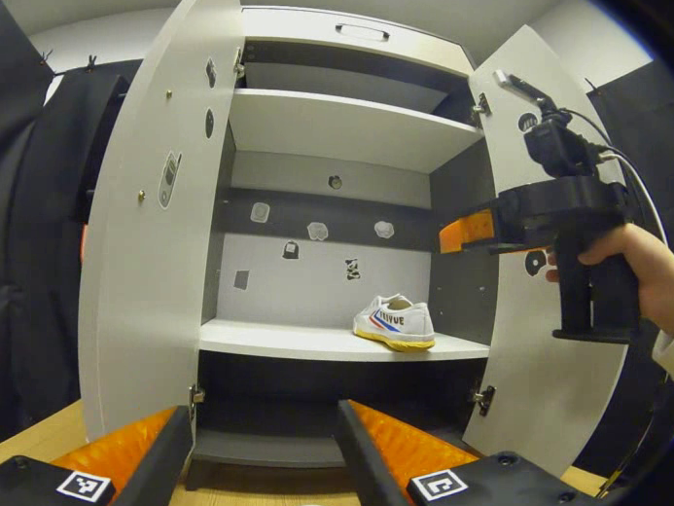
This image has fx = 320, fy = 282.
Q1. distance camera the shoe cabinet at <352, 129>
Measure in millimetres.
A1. 605

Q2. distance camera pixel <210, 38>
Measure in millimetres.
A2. 255

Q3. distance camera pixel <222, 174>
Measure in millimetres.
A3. 565

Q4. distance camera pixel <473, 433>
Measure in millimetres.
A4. 427

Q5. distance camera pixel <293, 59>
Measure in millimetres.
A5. 562

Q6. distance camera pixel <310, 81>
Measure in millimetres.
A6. 645

